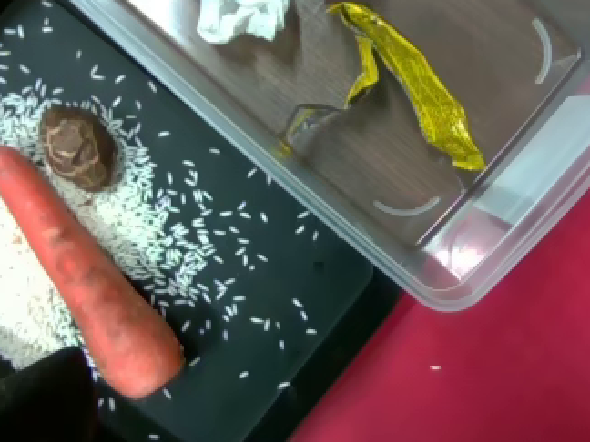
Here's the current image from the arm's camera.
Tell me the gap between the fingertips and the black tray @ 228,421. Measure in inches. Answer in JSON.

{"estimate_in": 10.9}

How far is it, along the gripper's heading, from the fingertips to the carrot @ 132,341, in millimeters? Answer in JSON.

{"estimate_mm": 153}

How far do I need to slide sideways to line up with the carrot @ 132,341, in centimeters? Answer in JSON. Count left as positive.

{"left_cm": 12.5}

